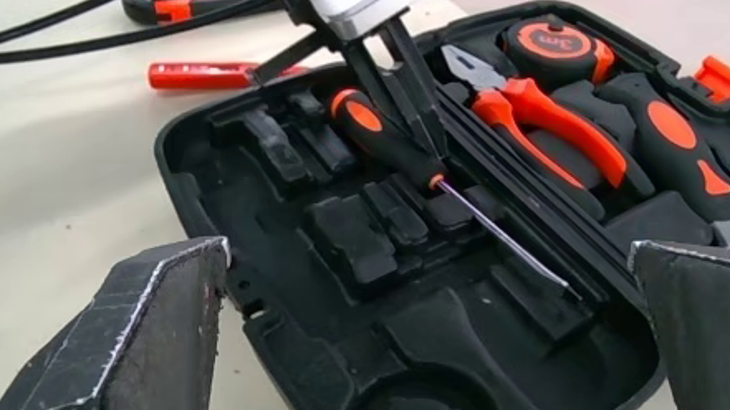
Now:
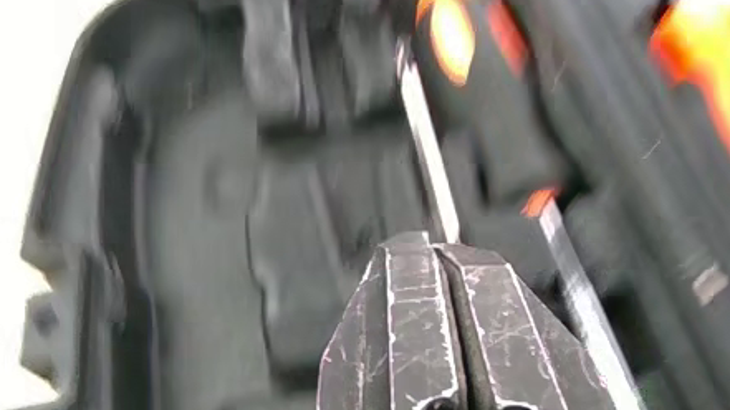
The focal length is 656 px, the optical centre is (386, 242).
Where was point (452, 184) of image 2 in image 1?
[404, 191]
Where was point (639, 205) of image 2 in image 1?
[497, 181]
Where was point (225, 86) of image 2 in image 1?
[241, 170]
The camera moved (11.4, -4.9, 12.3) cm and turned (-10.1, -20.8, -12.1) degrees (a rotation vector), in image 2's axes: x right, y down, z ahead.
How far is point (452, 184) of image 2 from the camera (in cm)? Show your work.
In image 1: (404, 191)
Lens distortion: small
Corrected for the turn = (404, 191) rotated by (10.1, 20.8, 12.1) degrees = (685, 95)
Parallax in x = 685 - 452 = 233 px
Pixels from centre = 685 - 386 = 299 px
Depth = (focal length · move right - pixels from centre · move ahead) / parallax = (656 · 11.4 - 299 · 12.3) / 233 = (7478.4 - 3677.7) / 233 = 3800.7 / 233 = 16.3 cm
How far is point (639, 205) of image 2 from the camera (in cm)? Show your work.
In image 1: (497, 181)
Lens distortion: small
Corrected for the turn = (497, 181) rotated by (10.1, 20.8, 12.1) degrees = (805, 100)
Parallax in x = 805 - 639 = 166 px
Pixels from centre = 805 - 386 = 419 px
Depth = (focal length · move right - pixels from centre · move ahead) / parallax = (656 · 11.4 - 419 · 12.3) / 166 = (7478.4 - 5153.7) / 166 = 2324.7 / 166 = 14.0 cm
